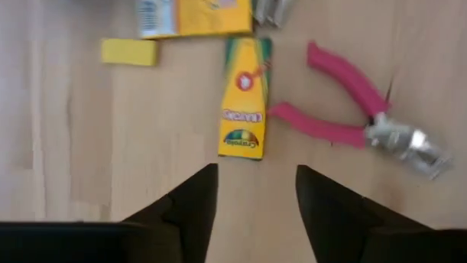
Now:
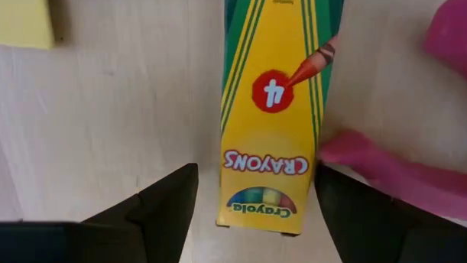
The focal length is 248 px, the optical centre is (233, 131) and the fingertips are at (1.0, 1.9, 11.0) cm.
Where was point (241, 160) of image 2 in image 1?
[231, 114]
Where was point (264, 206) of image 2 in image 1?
[242, 141]
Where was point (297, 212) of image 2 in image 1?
[259, 145]
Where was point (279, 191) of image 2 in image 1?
[249, 131]
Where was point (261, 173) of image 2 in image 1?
[240, 121]
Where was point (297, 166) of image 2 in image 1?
[257, 117]
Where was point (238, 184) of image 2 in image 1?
[229, 128]
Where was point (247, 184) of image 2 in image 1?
[233, 128]
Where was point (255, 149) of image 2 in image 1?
[237, 108]
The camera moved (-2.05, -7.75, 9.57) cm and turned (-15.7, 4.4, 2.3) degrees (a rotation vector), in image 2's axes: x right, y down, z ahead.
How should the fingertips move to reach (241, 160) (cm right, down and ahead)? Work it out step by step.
Match in image 1: (231, 114)
Lens distortion: small
Corrected for the turn = (231, 114) rotated by (15.7, -4.4, -2.3) degrees = (209, 43)
Shift in y = 43 − 160 = -117 px
Pixels from centre = 43 − 131 = -88 px
Depth = (focal length × move down − pixels from centre × move ahead) ÷ shift = (248 × (-7.75) − (-88) × 9.57) ÷ (-117) = (-1922 − (-842.16)) ÷ (-117) = -1079.84 ÷ (-117) = 9.2 cm
Right of the camera = (x − centre x) × depth ÷ focal length = (241 − 233) × 9.2 ÷ 248 = 0.3 cm
Down from the camera = (y − centre y) × depth ÷ focal length = (160 − 131) × 9.2 ÷ 248 = 1.1 cm
From the fingertips = (right, down, depth) − fingertips = (0.3, 1.1, 9.2) − (1.0, 1.9, 11.0) = (-0.7, -0.8, -1.8) cm
Would the fingertips close on that exact spot? maybe
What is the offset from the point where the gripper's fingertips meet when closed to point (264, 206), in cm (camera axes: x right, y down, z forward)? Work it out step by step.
Match in image 1: (242, 141)
Lens distortion: small
Corrected for the turn = (242, 141) rotated by (15.7, -4.4, -2.3) degrees = (222, 72)
Shift in y = 72 − 206 = -134 px
Pixels from centre = 72 − 131 = -59 px
Depth = (focal length × move down − pixels from centre × move ahead) ÷ shift = (248 × (-7.75) − (-59) × 9.57) ÷ (-134) = (-1922 − (-564.63)) ÷ (-134) = -1357.37 ÷ (-134) = 10.1 cm
Right of the camera = (x − centre x) × depth ÷ focal length = (264 − 233) × 10.1 ÷ 248 = 1.3 cm
Down from the camera = (y − centre y) × depth ÷ focal length = (206 − 131) × 10.1 ÷ 248 = 3.1 cm
From the fingertips = (right, down, depth) − fingertips = (1.3, 3.1, 10.1) − (1.0, 1.9, 11.0) = (0.3, 1.2, -0.9) cm
Would the fingertips close on that exact spot? yes
